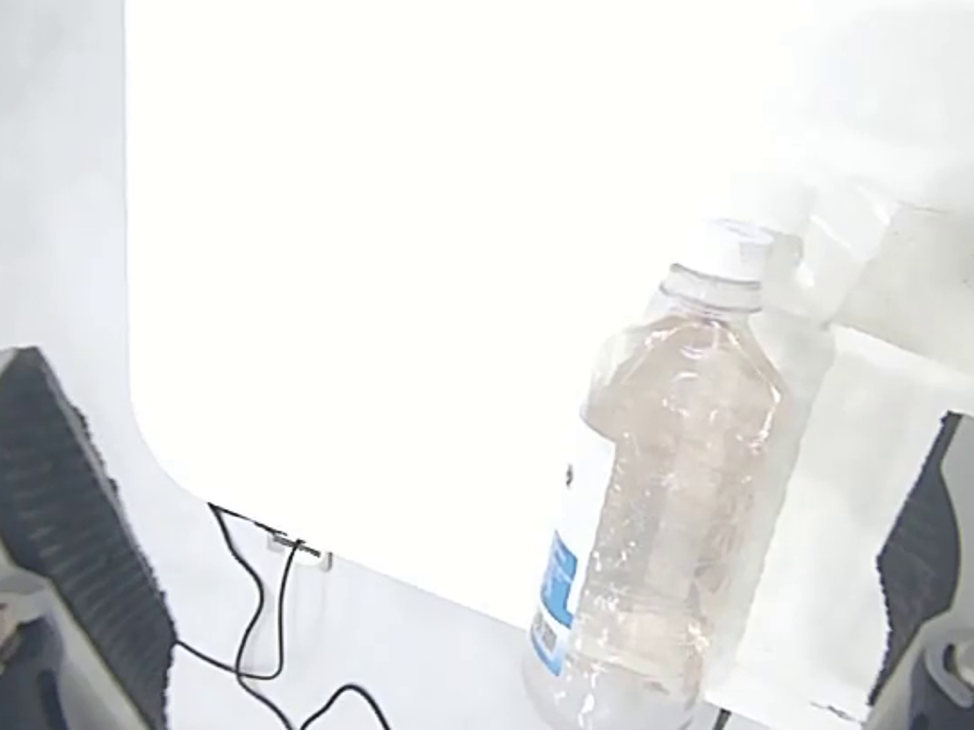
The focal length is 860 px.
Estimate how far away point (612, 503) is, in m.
0.275
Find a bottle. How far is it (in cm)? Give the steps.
Pixel: (664, 474)
Edges: (568, 463), (757, 507)
Size in pixels = √((757 − 568)² + (507 − 463)²) = 194 px
True size ≈ 6.6 cm
Distance = focal length × true size / size in pixels = 860 × 6.6 / 194 = 29.3 cm
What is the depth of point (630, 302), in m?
0.309
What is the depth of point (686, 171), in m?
0.287
